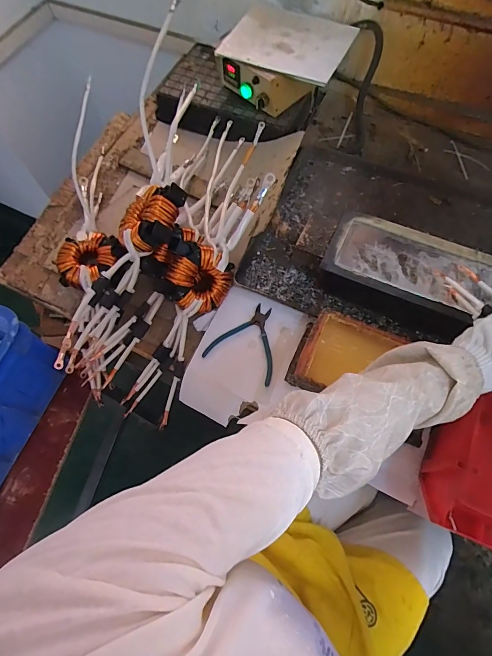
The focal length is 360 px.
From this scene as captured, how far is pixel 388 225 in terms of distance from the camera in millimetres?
629

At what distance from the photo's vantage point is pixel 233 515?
0.221m

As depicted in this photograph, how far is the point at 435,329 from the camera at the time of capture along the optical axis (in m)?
0.618

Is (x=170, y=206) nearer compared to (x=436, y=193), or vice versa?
(x=170, y=206)

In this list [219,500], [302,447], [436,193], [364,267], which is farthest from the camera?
[436,193]

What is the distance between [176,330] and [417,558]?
1.716ft

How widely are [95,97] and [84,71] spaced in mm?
95

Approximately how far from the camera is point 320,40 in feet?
2.508

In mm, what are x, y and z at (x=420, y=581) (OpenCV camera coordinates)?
(252, 366, 514)

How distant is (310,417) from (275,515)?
3.22 inches

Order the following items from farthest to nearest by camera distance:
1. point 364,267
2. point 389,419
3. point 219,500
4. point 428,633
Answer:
point 428,633 → point 364,267 → point 389,419 → point 219,500

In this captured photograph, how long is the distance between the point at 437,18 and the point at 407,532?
3.193ft

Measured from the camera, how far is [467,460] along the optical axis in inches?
17.47

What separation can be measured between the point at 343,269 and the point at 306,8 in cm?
68.6

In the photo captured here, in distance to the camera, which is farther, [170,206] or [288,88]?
[288,88]

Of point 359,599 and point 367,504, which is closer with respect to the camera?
point 359,599

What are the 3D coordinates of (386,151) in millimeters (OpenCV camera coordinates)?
(326, -409, 827)

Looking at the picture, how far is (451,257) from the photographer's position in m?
0.602

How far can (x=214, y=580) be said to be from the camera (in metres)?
0.208

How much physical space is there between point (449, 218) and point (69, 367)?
768 mm

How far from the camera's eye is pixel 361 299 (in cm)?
65.6

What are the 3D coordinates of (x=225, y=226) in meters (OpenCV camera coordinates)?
(-0.039, -0.189, 0.661)

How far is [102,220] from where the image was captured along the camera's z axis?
0.801 metres
